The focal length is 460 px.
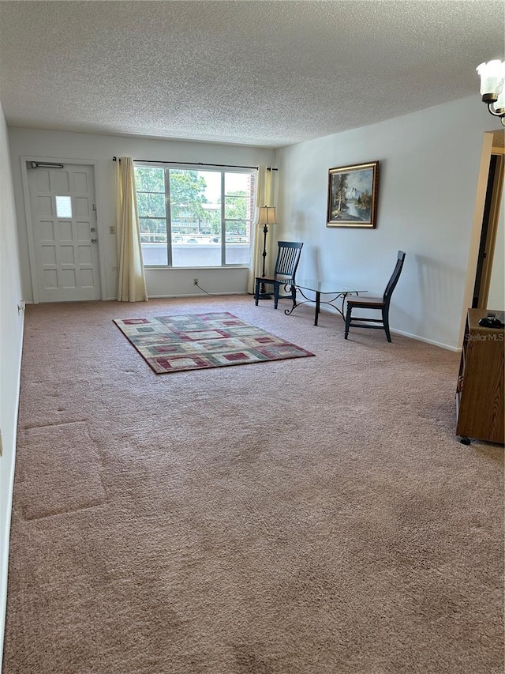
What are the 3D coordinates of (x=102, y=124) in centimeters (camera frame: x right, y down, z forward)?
(-193, -273, 589)

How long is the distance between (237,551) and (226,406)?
1.44m

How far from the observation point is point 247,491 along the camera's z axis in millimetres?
2229

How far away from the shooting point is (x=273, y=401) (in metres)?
3.31

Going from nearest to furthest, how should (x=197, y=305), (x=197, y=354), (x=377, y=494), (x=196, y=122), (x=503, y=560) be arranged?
(x=503, y=560) < (x=377, y=494) < (x=197, y=354) < (x=196, y=122) < (x=197, y=305)

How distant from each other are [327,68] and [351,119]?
1952 mm

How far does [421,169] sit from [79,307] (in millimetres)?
4817

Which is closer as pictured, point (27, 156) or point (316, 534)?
point (316, 534)

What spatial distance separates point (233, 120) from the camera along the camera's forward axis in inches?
216

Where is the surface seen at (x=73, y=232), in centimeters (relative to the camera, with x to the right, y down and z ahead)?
(-268, -156, 688)

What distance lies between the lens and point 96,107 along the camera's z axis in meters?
4.93

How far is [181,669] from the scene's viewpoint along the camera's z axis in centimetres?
134

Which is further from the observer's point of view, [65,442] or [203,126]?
[203,126]

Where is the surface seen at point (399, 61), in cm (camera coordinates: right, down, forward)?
(108, -202, 336)

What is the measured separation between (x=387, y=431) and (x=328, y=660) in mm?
1681

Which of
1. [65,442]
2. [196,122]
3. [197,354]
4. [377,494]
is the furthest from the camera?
[196,122]

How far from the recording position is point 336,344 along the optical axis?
193 inches

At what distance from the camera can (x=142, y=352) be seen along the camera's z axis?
4410 mm

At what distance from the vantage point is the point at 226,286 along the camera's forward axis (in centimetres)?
800

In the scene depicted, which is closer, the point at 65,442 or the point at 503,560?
the point at 503,560

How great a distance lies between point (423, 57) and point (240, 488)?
3.20 metres

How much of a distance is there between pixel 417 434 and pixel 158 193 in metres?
5.84

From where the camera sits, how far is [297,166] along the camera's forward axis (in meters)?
7.21
